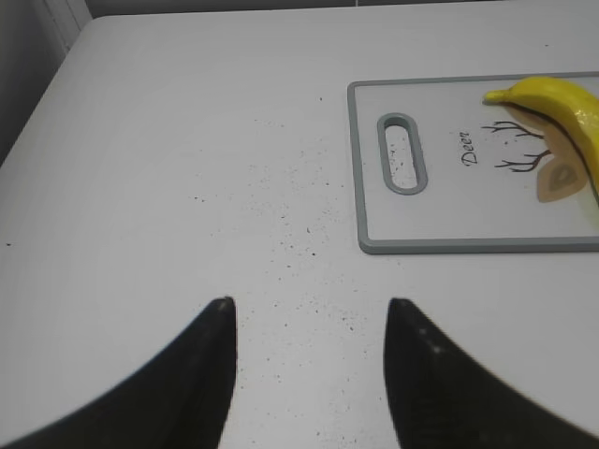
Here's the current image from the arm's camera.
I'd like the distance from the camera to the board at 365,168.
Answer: 450 millimeters
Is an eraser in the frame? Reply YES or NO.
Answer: NO
